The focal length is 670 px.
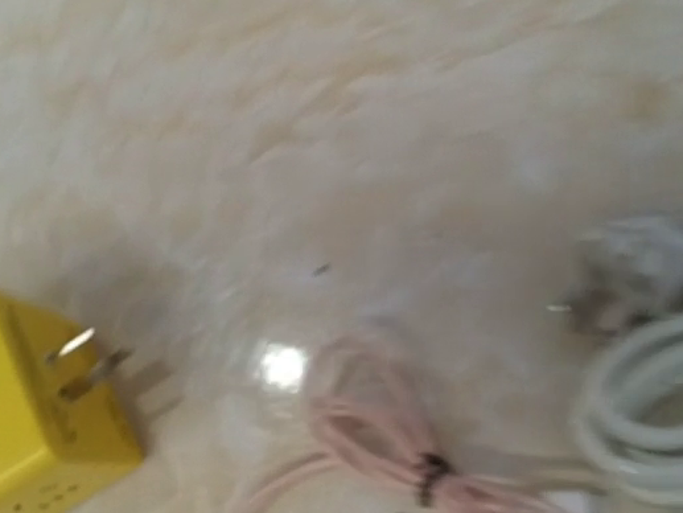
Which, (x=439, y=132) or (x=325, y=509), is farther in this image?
(x=439, y=132)

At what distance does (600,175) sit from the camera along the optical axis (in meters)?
0.228

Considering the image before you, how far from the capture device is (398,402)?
0.215 metres

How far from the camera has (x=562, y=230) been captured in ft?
0.735

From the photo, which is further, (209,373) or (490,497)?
(209,373)

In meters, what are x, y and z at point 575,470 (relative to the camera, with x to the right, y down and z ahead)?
(0.073, 0.066, 0.199)

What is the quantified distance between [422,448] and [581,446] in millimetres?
50

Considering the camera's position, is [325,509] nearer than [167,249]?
Yes

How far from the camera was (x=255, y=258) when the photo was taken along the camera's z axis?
9.42 inches

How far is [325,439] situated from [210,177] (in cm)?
10.7

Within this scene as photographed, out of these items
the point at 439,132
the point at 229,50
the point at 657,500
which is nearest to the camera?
the point at 657,500

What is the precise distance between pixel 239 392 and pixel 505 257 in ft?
0.331

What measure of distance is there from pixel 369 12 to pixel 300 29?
29 millimetres

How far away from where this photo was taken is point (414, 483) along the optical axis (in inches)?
7.96

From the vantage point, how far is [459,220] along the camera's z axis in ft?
0.759

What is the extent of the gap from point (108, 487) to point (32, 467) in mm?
57

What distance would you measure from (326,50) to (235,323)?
11.4 cm

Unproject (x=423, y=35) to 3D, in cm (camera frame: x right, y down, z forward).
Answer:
(3.2, -8.7, 25.8)

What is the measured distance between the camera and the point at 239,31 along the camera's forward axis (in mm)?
273

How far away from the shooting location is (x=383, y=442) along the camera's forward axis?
21.1 cm

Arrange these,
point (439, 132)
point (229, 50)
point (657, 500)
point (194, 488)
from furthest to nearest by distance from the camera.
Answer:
point (229, 50), point (439, 132), point (194, 488), point (657, 500)

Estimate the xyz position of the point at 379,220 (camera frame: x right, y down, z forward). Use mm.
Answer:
(13, -13, 236)

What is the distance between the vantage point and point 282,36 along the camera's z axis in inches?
10.58
